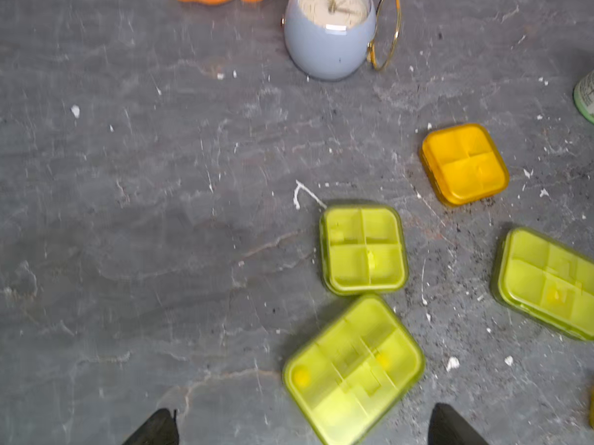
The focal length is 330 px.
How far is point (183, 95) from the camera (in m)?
0.308
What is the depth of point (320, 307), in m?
0.264
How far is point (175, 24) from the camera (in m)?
0.331
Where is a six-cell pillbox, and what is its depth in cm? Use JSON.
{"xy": [354, 371], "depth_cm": 23.2}
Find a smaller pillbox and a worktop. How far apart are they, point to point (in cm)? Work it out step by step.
Smaller pillbox: at (364, 251), depth: about 26.2 cm
Worktop: at (36, 217), depth: about 25.1 cm
Offset across the image: about 25.3 cm
Depth offset = 26.2 - 25.1 = 1.1 cm
Distance = sqrt(offset across the image^2 + depth offset^2) = sqrt(25.3^2 + 1.1^2) = 25.3 cm
